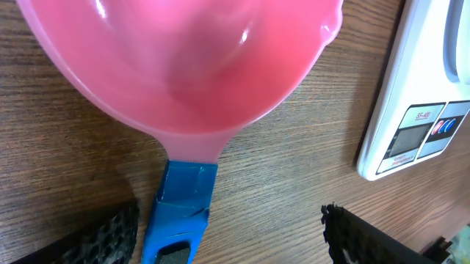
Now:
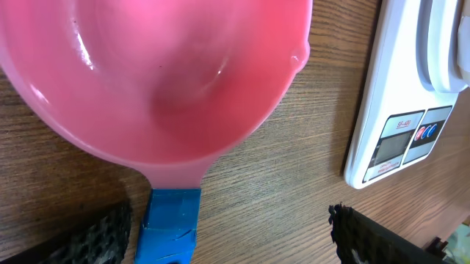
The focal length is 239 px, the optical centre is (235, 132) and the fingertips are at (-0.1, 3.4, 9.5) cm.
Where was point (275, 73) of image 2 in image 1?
[302, 45]
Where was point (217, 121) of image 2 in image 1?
[237, 94]
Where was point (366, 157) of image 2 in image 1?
[381, 147]
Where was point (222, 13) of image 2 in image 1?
out of view
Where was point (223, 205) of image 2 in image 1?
[234, 188]
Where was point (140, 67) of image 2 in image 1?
[158, 33]
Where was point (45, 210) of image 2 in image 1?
[56, 179]
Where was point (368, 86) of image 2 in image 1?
[389, 73]
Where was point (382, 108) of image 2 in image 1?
[404, 96]
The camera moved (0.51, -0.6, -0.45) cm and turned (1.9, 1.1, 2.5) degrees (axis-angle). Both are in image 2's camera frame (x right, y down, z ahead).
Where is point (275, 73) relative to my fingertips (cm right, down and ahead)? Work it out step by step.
In image 1: (302, 45)
Lens distortion: small
Corrected for the turn = (302, 45) rotated by (-1.9, -1.1, -2.5) degrees = (293, 52)
Disparity in y = 52 − 73 = -21 px
Pixels from centre = 52 − 132 = -80 px
Depth = (focal length × move down − pixels from centre × move ahead) ÷ disparity = (239 × (-0.6) − (-80) × (-0.45)) ÷ (-21) = (-143.4 − 36) ÷ (-21) = -179.4 ÷ (-21) = 8.5 cm
Right of the camera = (x − centre x) × depth ÷ focal length = (275 − 235) × 8.5 ÷ 239 = 1.4 cm
Down from the camera = (y − centre y) × depth ÷ focal length = (73 − 132) × 8.5 ÷ 239 = -2.1 cm
From the fingertips = (right, down, depth) − fingertips = (1.4, -2.1, 8.5) − (-0.1, 3.4, 9.5) = (1.5, -5.5, -1.0) cm
Would the fingertips close on that exact spot? no
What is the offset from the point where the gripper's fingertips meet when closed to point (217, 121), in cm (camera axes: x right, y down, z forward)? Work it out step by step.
In image 1: (237, 94)
Lens distortion: small
Corrected for the turn = (237, 94) rotated by (-1.9, -1.1, -2.5) degrees = (231, 102)
Disparity in y = 102 − 121 = -19 px
Pixels from centre = 102 − 132 = -30 px
Depth = (focal length × move down − pixels from centre × move ahead) ÷ disparity = (239 × (-0.6) − (-30) × (-0.45)) ÷ (-19) = (-143.4 − 13.5) ÷ (-19) = -156.9 ÷ (-19) = 8.3 cm
Right of the camera = (x − centre x) × depth ÷ focal length = (217 − 235) × 8.3 ÷ 239 = -0.6 cm
Down from the camera = (y − centre y) × depth ÷ focal length = (121 − 132) × 8.3 ÷ 239 = -0.4 cm
From the fingertips = (right, down, depth) − fingertips = (-0.6, -0.4, 8.3) − (-0.1, 3.4, 9.5) = (-0.5, -3.8, -1.2) cm
Would the fingertips close on that exact spot? no
